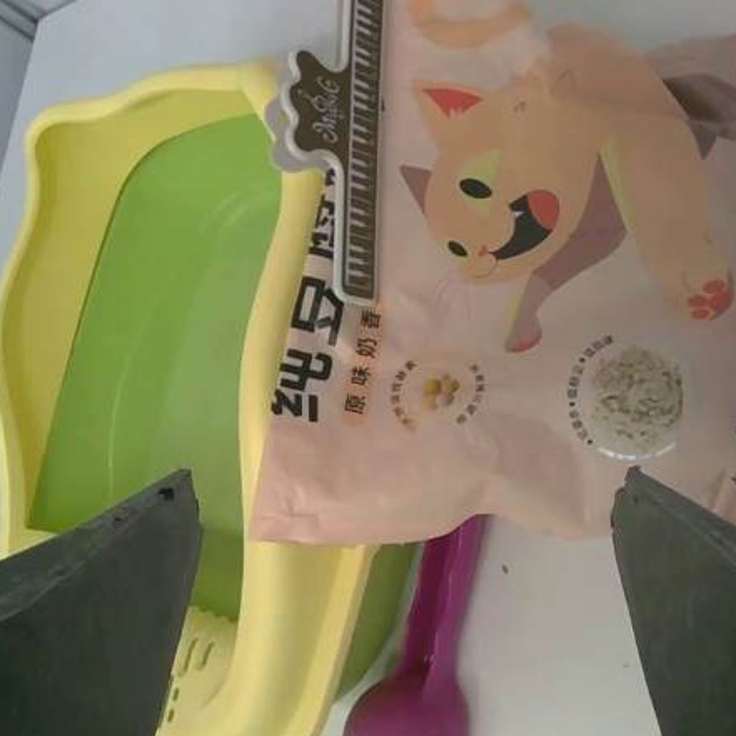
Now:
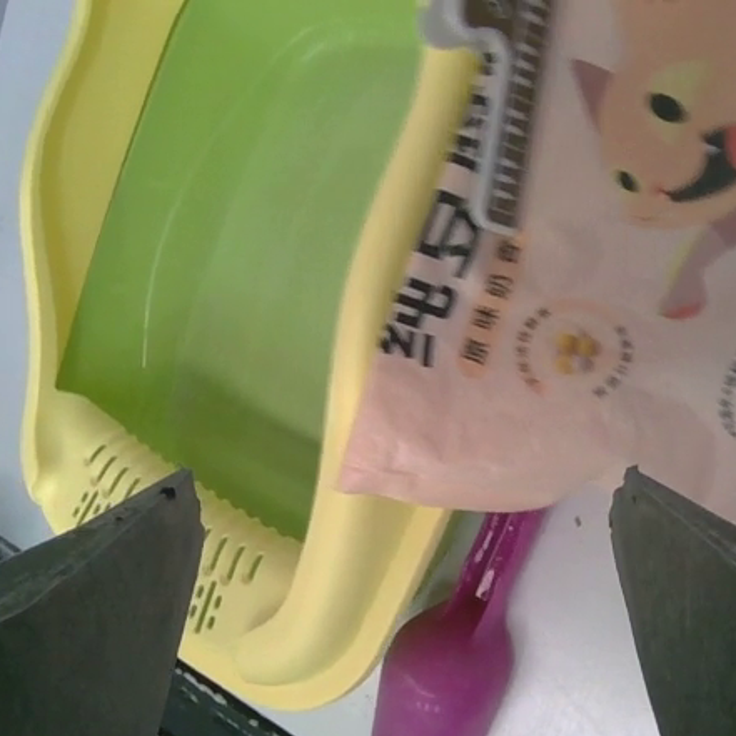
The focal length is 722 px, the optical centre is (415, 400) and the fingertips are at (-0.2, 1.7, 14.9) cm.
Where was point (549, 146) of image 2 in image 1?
[390, 232]
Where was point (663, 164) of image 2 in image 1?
[483, 231]
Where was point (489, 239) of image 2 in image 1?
[352, 310]
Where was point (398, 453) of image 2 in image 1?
[297, 497]
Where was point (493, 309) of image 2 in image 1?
[365, 367]
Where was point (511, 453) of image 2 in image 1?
[396, 483]
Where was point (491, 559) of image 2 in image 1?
[432, 624]
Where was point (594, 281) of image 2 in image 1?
[447, 333]
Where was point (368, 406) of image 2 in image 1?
[267, 461]
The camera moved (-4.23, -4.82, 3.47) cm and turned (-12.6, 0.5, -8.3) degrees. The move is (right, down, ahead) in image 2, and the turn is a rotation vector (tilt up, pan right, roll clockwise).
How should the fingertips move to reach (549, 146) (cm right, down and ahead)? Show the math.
Match in image 1: (390, 232)
Lens distortion: small
Corrected for the turn = (390, 232) rotated by (12.6, -0.5, 8.3) degrees = (420, 50)
Parallax in x = 420 - 549 = -129 px
Pixels from centre = 420 - 415 = 5 px
Depth = (focal length × move right - pixels from centre × move ahead) / parallax = (722 × (-4.23) - 5 × 3.47) / (-129) = (-3054.06 - 17.35) / (-129) = -3071.41 / (-129) = 23.8 cm
Right of the camera = (x - centre x) × depth / focal length = (549 - 415) × 23.8 / 722 = 4.4 cm
Down from the camera = (y - centre y) × depth / focal length = (146 - 400) × 23.8 / 722 = -8.4 cm
Offset = (right, down, depth) - fingertips = (4.4, -8.4, 23.8) - (-0.2, 1.7, 14.9) = (4.6, -10.1, 8.9) cm
Would the fingertips close on that exact spot? no
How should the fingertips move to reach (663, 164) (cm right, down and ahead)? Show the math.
Match in image 1: (483, 231)
Lens distortion: small
Corrected for the turn = (483, 231) rotated by (12.6, -0.5, 8.3) degrees = (519, 65)
Parallax in x = 519 - 663 = -144 px
Pixels from centre = 519 - 415 = 104 px
Depth = (focal length × move right - pixels from centre × move ahead) / parallax = (722 × (-4.23) - 104 × 3.47) / (-144) = (-3054.06 - 360.88) / (-144) = -3414.94 / (-144) = 23.7 cm
Right of the camera = (x - centre x) × depth / focal length = (663 - 415) × 23.7 / 722 = 8.1 cm
Down from the camera = (y - centre y) × depth / focal length = (164 - 400) × 23.7 / 722 = -7.7 cm
Offset = (right, down, depth) - fingertips = (8.1, -7.7, 23.7) - (-0.2, 1.7, 14.9) = (8.3, -9.4, 8.8) cm
Would the fingertips close on that exact spot? no
